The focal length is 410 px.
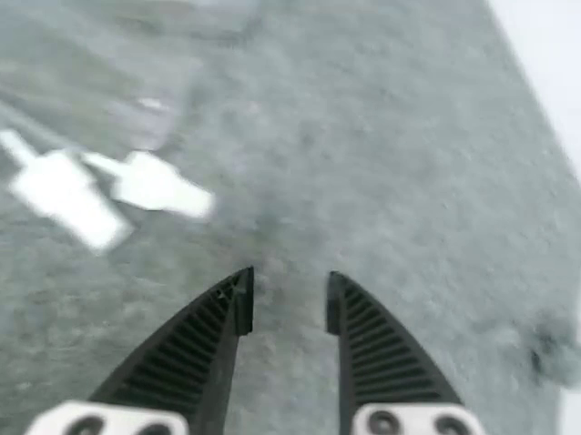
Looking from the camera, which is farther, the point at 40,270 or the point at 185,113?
the point at 185,113

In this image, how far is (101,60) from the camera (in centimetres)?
19.4

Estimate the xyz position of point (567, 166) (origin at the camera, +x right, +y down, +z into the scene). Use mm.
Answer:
(361, -67, 529)

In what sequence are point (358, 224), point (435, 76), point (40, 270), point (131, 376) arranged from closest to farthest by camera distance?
point (131, 376)
point (40, 270)
point (358, 224)
point (435, 76)

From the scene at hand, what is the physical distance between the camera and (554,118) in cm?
48.3

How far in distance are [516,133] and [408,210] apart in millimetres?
222

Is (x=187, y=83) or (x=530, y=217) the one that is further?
(x=530, y=217)

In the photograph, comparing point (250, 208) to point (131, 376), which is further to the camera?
point (250, 208)

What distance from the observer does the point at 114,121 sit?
19.5 centimetres

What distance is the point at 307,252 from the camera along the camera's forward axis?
0.257 meters

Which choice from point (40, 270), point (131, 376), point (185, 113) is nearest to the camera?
point (131, 376)

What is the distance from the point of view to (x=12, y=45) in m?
0.173

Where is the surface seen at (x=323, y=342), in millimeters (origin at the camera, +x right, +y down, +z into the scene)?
(21, 77, 254)

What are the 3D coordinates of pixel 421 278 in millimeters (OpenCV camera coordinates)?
(102, 47, 319)

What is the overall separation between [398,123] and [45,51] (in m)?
0.241

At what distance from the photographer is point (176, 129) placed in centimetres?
21.5

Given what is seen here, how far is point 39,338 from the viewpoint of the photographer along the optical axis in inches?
6.70

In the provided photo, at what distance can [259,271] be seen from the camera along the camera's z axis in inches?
9.31

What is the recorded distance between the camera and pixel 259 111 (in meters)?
0.247

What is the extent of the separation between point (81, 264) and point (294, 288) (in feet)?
0.384

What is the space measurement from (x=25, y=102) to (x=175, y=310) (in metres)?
0.113

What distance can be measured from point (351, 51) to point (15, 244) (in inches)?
9.61

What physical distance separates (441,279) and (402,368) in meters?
0.265
